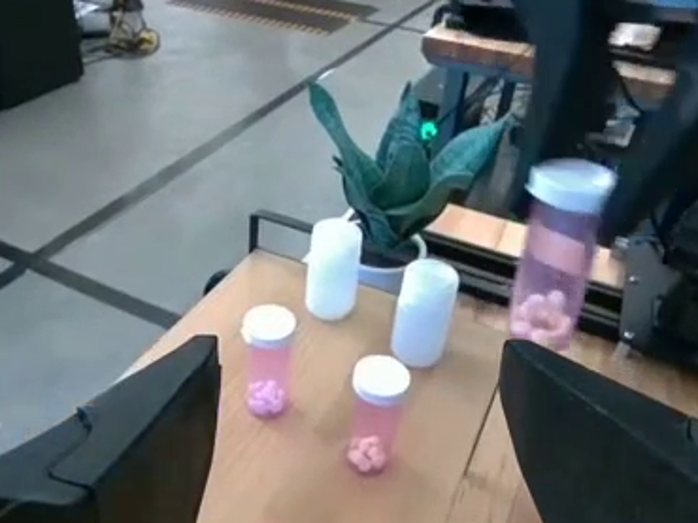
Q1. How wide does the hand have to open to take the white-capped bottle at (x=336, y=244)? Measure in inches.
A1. 1.2 in

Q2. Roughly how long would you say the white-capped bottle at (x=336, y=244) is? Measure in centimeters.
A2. 6.6 cm

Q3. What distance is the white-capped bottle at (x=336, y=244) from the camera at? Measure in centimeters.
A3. 37.8 cm

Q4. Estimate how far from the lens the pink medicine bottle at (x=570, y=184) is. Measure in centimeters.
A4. 19.3 cm

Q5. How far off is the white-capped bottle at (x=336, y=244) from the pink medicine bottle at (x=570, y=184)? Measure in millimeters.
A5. 197 mm

